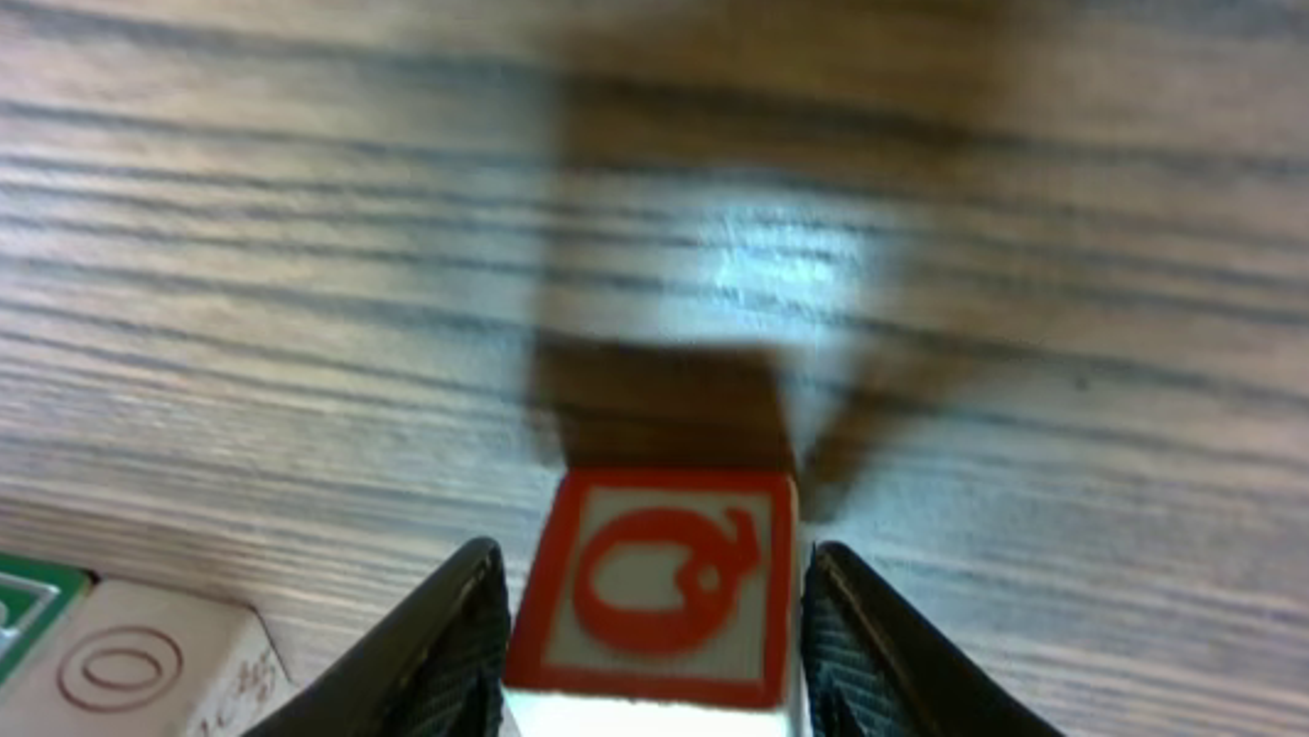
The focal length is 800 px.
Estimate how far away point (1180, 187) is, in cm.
6.7
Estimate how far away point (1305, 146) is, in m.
0.063
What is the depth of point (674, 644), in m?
0.080
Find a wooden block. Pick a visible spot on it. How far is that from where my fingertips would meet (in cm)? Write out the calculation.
Where the fingertips would meet: at (649, 584), depth ~ 9.5 cm
Wooden block: at (654, 622), depth ~ 8.2 cm
Forward = object depth - fingertip depth = 8.2 - 9.5 = -1.3 cm
Right of the fingertips ~ 0.1 cm
Down from the fingertips ~ -0.1 cm
Total distance = sqrt(forward**2 + right**2 + down**2) = sqrt((-1.3)**2 + 0.1**2 + (-0.1)**2) = 1.3 cm
